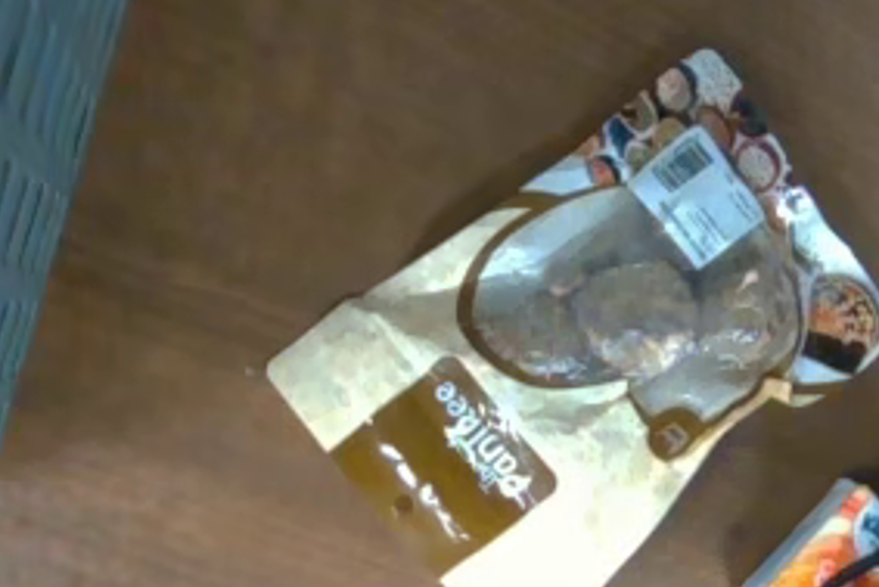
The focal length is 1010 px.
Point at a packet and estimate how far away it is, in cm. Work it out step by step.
Pixel: (520, 392)
Endpoints: (381, 512), (811, 201)
Size in the image = √((811 − 381)² + (512 − 201)²) = 531 px
Real size ≈ 22.5 cm
Depth = focal length × real size / size in the image = 1010 × 22.5 / 531 = 42.8 cm
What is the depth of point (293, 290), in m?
0.413
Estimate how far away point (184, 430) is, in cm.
40.9
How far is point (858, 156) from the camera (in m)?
0.458
